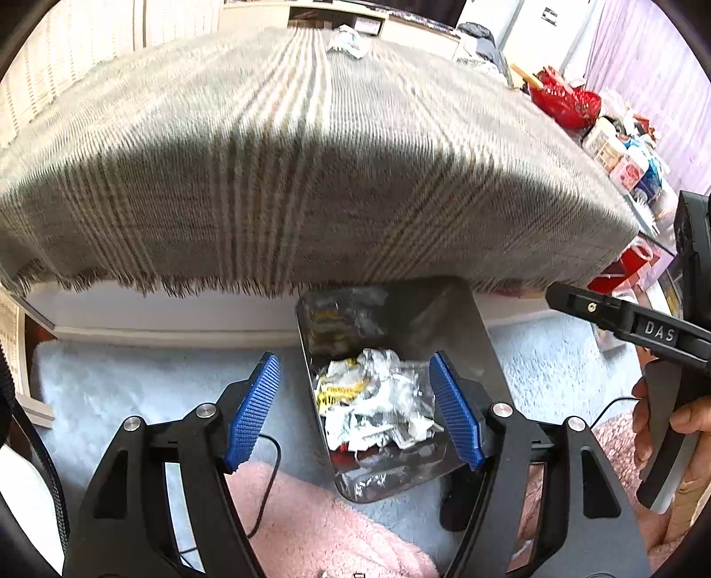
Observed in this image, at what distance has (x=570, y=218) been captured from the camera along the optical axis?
207mm

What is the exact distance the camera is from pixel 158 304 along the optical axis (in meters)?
0.313

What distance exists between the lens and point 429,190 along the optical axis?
0.541 ft

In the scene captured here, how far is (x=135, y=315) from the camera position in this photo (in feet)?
1.066

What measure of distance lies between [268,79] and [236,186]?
9.6 centimetres

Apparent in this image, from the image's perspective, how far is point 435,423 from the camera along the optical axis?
33.9 centimetres

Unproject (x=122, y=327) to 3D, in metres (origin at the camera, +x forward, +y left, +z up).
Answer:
(0.344, 0.406, -0.071)

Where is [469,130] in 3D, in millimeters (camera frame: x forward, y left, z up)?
(169, -85, 117)

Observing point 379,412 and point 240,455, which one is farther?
point 379,412

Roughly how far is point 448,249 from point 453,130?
105 millimetres

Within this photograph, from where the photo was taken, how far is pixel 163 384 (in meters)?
0.361

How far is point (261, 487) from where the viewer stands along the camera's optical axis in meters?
0.262

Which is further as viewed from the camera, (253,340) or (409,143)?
(253,340)

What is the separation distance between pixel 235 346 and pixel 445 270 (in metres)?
0.355

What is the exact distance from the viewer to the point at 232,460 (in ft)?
0.186

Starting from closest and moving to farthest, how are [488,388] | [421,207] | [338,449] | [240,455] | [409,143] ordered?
[240,455], [409,143], [421,207], [488,388], [338,449]

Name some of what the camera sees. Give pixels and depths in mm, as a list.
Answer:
- metal bin [466, 330]: 287 mm
- pale carpet [134, 377]: 346 mm
- crumpled trash [377, 399]: 359 mm
- plaid cloth [311, 178]: 145 mm

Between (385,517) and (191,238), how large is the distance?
0.476 metres
